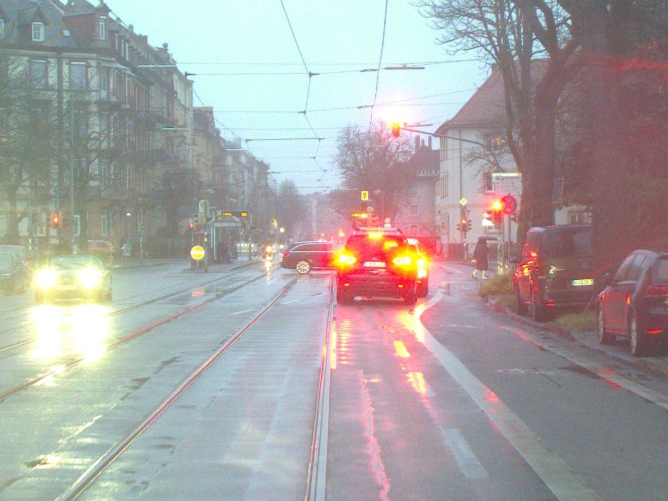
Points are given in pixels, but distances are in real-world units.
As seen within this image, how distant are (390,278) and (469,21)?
10.6 meters

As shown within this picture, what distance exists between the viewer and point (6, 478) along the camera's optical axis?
11485 mm

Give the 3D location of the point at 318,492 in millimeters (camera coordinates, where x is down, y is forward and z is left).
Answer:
(1448, 10949, 95)

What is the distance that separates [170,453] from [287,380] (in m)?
6.48

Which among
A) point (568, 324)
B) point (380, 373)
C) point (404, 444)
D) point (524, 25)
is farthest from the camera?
point (524, 25)

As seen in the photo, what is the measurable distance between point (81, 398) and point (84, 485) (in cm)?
602

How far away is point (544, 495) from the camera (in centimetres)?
1069

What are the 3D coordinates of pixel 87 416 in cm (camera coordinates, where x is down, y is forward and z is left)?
(140, 1543, 209)

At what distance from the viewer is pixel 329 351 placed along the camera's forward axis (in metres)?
24.1

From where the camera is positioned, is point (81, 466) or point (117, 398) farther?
point (117, 398)

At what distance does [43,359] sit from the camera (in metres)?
22.5

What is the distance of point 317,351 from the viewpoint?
79.0 ft

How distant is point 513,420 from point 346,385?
370 centimetres

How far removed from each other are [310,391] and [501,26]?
35.0m

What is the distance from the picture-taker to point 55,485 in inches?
442

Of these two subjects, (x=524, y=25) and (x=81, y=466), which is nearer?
(x=81, y=466)

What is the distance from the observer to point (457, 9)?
54497 mm

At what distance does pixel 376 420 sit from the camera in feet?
50.0

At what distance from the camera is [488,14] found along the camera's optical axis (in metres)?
50.7

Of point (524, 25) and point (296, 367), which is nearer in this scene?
point (296, 367)

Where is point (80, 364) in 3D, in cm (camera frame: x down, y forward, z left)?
(137, 2199, 306)

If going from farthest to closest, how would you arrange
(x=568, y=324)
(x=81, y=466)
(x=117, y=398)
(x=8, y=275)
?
(x=8, y=275)
(x=568, y=324)
(x=117, y=398)
(x=81, y=466)

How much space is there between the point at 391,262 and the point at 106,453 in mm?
29872
